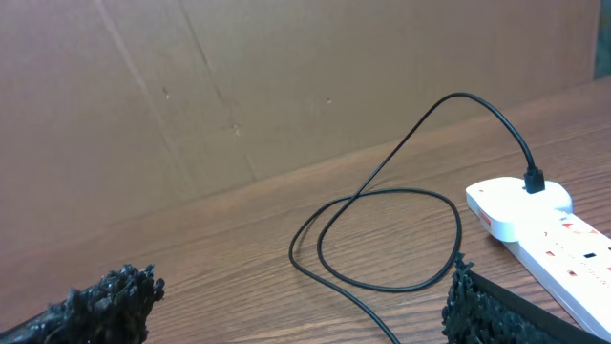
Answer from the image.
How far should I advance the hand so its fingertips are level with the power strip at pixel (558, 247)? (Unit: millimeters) 138
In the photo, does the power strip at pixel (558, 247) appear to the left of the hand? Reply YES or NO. NO
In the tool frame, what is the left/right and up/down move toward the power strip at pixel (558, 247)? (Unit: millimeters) right by 214, down by 94
